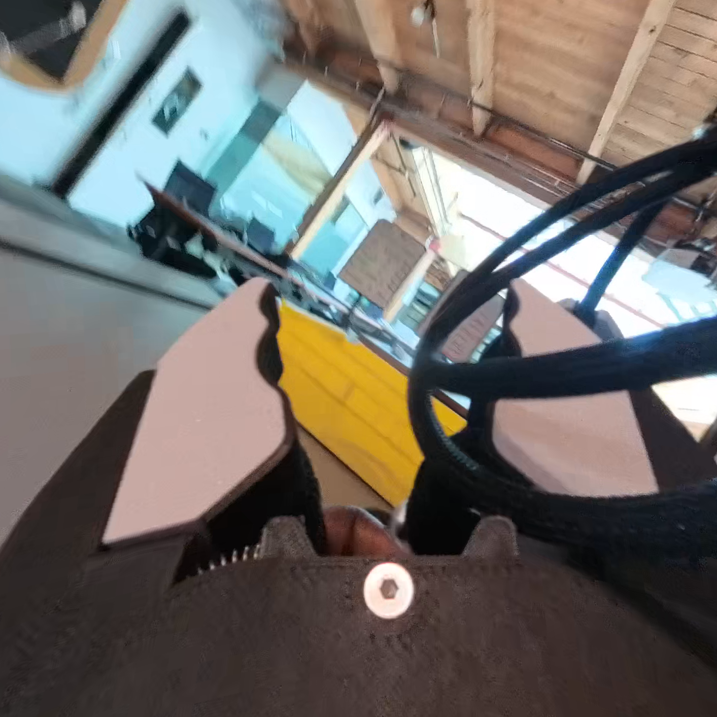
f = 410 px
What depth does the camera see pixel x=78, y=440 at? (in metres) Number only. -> 0.260
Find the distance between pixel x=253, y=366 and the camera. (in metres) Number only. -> 0.092
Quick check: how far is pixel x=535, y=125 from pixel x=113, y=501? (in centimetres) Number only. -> 492.7
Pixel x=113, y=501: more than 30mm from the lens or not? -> Yes.
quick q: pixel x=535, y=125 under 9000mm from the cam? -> Yes.
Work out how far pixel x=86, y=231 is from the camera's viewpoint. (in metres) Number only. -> 3.838
